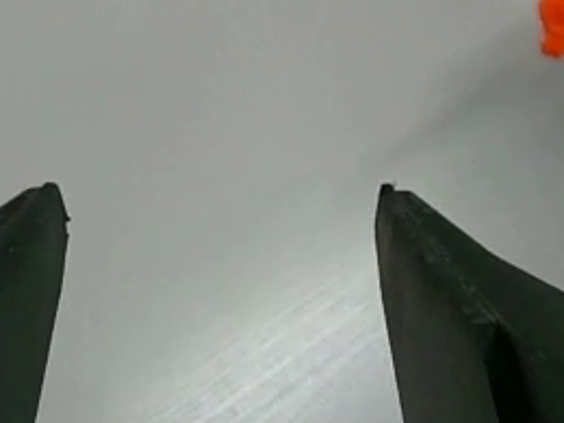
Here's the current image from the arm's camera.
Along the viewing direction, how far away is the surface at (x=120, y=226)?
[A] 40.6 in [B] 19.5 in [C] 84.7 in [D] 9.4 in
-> B
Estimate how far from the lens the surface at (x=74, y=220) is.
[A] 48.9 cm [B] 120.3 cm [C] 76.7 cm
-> A
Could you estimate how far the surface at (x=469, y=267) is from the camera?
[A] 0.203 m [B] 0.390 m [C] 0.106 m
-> C
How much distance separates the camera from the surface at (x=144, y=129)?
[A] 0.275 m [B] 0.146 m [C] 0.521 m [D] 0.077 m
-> C
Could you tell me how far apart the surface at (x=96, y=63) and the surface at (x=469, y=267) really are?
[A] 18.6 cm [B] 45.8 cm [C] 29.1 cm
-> B
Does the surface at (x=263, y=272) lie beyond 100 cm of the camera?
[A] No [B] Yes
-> A
